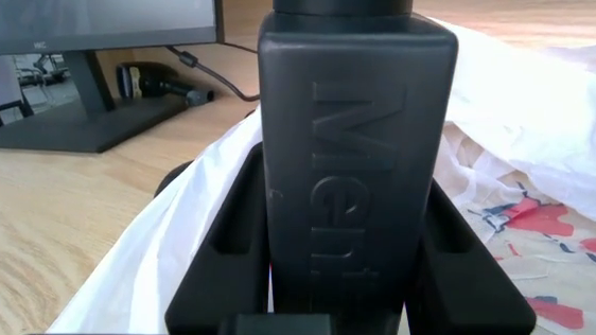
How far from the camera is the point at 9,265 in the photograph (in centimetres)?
22.7

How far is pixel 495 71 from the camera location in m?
0.232

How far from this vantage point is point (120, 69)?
556mm

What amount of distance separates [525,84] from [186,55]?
0.347 meters

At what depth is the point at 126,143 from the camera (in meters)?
0.408

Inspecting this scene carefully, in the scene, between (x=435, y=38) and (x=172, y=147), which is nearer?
(x=435, y=38)

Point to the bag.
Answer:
(561, 131)

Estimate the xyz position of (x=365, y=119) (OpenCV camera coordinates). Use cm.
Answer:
(1.2, -0.9, 6.2)

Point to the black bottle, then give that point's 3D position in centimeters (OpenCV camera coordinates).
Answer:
(354, 154), at (1.1, -0.2, 6.6)

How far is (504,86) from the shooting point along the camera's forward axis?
0.230 metres

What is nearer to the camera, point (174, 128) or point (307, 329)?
point (307, 329)

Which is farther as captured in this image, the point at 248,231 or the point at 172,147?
the point at 172,147

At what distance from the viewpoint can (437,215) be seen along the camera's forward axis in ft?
0.309

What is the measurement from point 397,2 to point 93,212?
0.283m

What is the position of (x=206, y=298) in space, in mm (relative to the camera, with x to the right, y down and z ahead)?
(-18, 26, 70)

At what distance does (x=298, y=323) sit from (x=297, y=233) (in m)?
0.020

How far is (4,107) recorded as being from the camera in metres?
0.785

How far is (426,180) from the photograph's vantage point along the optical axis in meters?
0.069

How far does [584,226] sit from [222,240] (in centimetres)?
20.3
